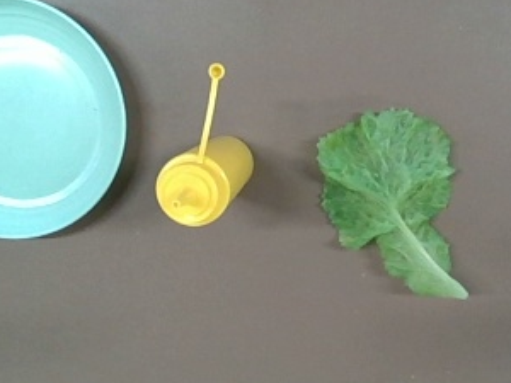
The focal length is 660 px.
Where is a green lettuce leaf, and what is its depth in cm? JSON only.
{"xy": [384, 164], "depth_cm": 54.2}
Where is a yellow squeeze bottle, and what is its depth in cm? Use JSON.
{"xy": [203, 179], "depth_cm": 41.1}
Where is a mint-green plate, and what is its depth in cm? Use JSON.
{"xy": [2, 94], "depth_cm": 54.7}
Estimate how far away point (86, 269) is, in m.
0.58
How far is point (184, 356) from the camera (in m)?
0.59
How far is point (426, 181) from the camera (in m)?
0.55
